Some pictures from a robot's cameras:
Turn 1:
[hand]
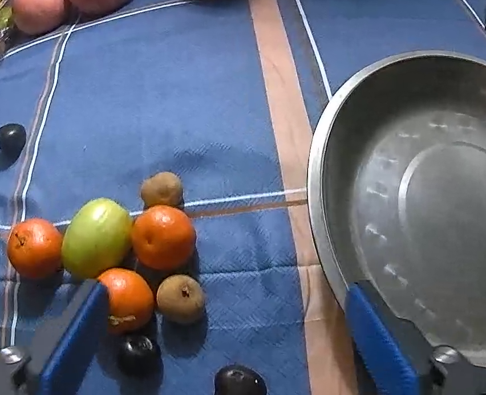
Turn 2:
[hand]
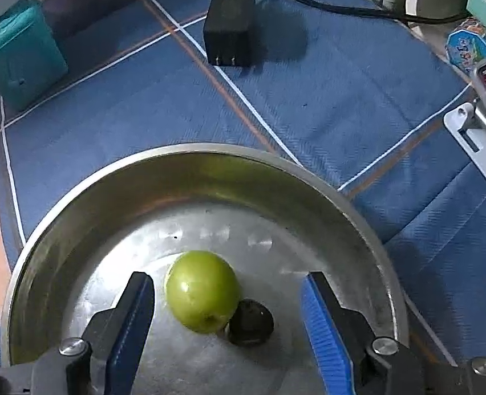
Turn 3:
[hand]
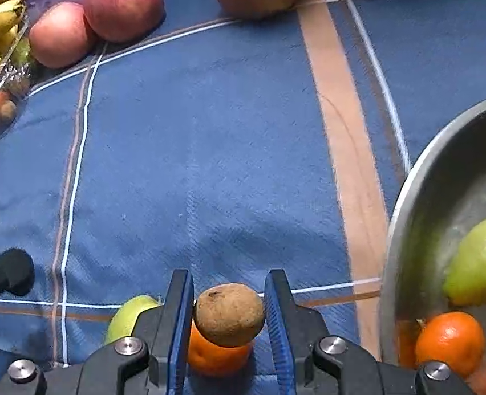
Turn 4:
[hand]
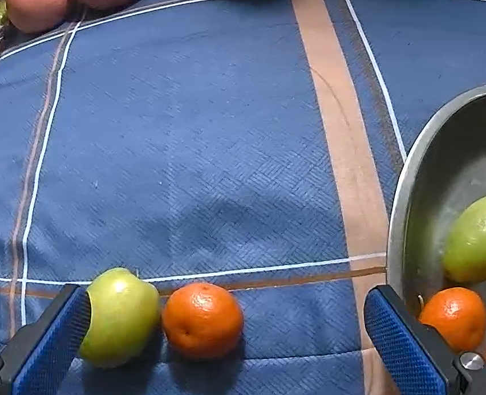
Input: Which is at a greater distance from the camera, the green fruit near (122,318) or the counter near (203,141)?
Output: The counter
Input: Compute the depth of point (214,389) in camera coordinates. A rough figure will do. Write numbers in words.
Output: Fifteen centimetres
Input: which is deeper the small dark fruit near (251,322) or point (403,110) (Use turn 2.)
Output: Point (403,110)
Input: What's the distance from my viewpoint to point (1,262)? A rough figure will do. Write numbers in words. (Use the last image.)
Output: Nineteen centimetres
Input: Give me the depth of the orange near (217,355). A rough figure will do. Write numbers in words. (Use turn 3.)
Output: Sixteen centimetres
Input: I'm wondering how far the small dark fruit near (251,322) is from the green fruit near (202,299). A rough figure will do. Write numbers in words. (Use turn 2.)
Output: Three centimetres
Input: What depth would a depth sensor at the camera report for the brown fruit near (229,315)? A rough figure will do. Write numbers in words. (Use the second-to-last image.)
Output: Eleven centimetres
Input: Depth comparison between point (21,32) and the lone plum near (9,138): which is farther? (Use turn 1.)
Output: Point (21,32)
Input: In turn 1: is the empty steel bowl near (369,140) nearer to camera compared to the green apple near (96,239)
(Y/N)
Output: N
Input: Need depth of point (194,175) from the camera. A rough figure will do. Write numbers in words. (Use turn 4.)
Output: Twenty centimetres
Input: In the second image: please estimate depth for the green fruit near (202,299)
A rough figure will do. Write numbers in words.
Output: Seventeen centimetres
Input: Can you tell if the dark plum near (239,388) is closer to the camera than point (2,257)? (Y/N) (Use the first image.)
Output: Y
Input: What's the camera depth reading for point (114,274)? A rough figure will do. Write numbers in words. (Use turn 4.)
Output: Fifteen centimetres
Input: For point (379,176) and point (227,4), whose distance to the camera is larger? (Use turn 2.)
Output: Point (227,4)
